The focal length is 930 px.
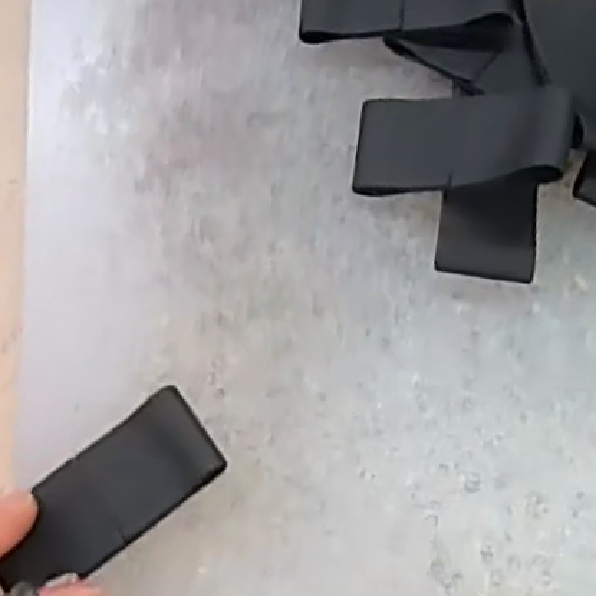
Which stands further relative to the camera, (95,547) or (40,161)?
(40,161)

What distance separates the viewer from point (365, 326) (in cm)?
25.2

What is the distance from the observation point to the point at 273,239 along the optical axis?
260mm

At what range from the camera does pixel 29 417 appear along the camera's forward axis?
0.249 meters

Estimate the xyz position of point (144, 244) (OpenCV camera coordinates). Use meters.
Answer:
(-0.043, -0.015, 0.261)

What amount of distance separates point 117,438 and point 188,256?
5.3cm

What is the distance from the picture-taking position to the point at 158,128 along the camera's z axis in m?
0.270

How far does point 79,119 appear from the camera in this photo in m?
0.271

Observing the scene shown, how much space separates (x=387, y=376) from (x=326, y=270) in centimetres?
3.4

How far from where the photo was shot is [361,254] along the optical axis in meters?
0.258

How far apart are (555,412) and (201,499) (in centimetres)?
9.5

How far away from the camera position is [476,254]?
0.810 ft

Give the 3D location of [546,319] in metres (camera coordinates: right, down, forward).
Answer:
(0.068, 0.006, 0.251)

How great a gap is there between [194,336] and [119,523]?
5.2 cm

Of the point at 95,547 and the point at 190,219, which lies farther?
the point at 190,219

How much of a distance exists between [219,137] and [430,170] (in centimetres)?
6.2

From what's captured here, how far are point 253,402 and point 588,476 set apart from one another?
8.9cm

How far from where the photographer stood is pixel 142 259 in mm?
260

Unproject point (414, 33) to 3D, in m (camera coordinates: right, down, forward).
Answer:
(0.033, -0.074, 0.261)

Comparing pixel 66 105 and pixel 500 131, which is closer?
pixel 500 131

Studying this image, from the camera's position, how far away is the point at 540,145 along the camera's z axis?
0.234 metres
